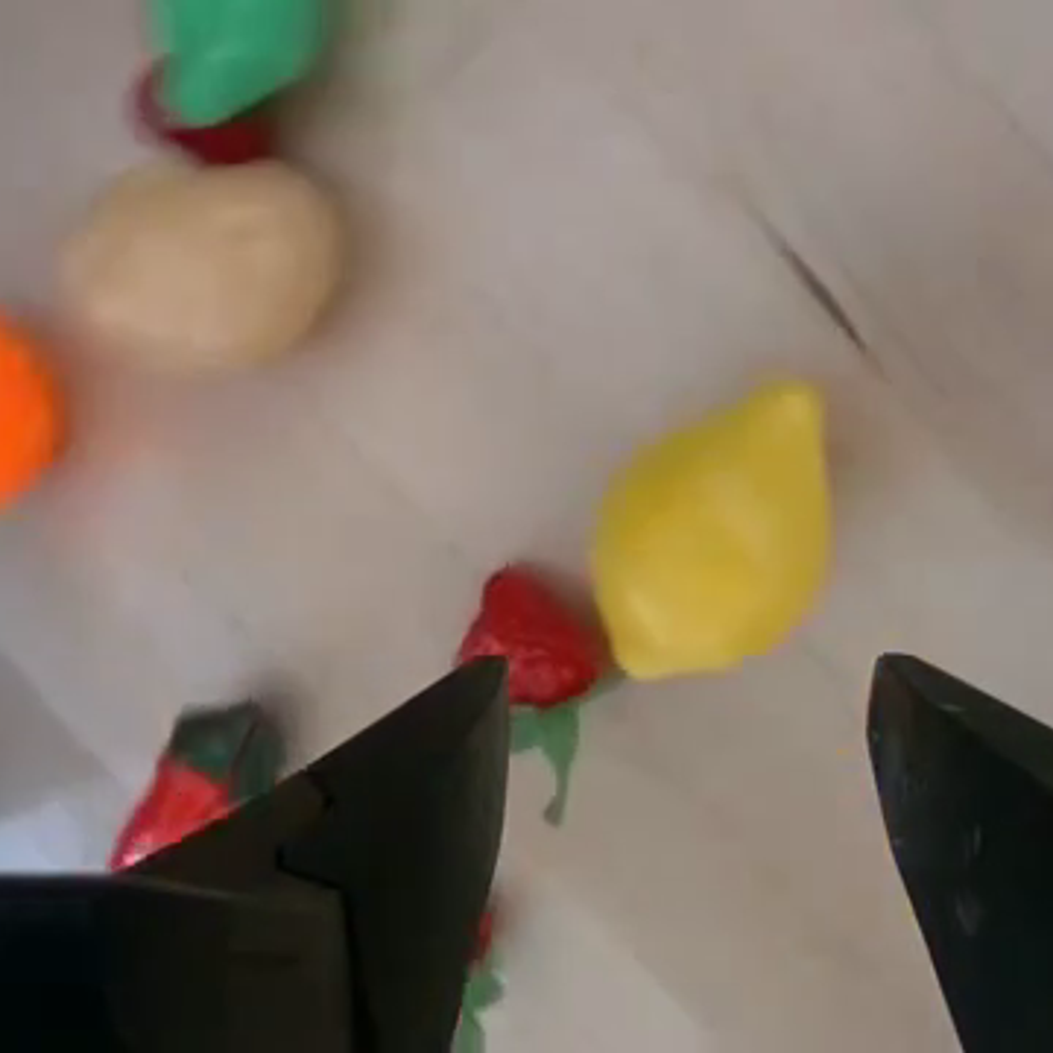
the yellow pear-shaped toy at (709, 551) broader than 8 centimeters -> no
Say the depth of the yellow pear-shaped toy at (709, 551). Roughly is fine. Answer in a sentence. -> The distance between the lens and the yellow pear-shaped toy at (709, 551) is 6 inches.
